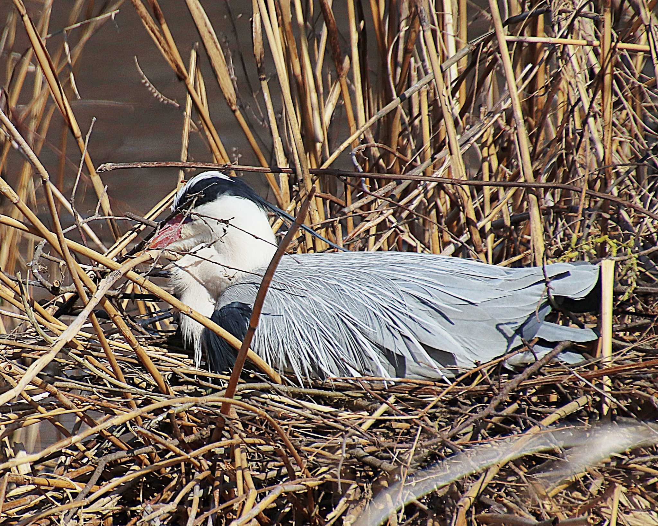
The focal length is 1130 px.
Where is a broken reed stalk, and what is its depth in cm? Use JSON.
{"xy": [261, 298], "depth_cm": 122.6}
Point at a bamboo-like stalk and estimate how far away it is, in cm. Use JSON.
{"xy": [606, 319], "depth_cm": 149.5}
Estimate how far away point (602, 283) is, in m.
1.51
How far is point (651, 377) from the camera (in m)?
1.46
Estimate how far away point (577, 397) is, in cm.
147.8
